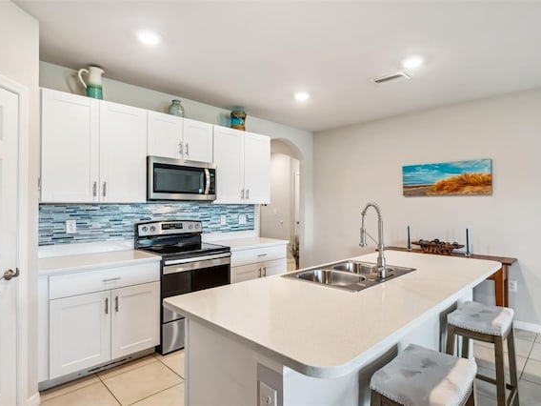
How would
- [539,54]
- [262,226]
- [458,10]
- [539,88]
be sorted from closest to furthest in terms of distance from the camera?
[458,10] → [539,54] → [539,88] → [262,226]

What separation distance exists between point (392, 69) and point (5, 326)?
3340 mm

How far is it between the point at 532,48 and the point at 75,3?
319 cm

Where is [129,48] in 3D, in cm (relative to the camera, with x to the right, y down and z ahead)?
(-107, -117, 242)

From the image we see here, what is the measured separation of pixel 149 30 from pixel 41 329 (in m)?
2.14

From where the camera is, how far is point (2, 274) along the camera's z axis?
1867 millimetres

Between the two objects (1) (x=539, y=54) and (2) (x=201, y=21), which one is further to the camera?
(1) (x=539, y=54)

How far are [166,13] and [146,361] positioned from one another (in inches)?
103

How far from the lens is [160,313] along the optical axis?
272cm

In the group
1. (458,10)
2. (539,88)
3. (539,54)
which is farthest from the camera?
(539,88)

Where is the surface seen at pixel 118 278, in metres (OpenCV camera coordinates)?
(-1.18, 0.59, 2.50)

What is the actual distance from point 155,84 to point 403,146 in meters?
3.08

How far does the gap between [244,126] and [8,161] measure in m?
2.39

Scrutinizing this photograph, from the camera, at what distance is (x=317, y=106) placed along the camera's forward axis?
3804mm

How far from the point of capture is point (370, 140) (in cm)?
450

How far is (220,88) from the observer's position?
10.6 ft

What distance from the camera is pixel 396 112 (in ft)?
13.3

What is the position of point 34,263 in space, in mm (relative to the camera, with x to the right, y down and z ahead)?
(-1523, 391, 2083)

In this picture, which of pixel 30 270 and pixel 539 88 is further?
pixel 539 88

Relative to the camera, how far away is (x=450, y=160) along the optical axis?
3.76 m

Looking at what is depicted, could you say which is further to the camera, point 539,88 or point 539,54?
point 539,88

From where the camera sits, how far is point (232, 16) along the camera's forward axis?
6.68ft

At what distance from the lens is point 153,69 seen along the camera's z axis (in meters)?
2.78
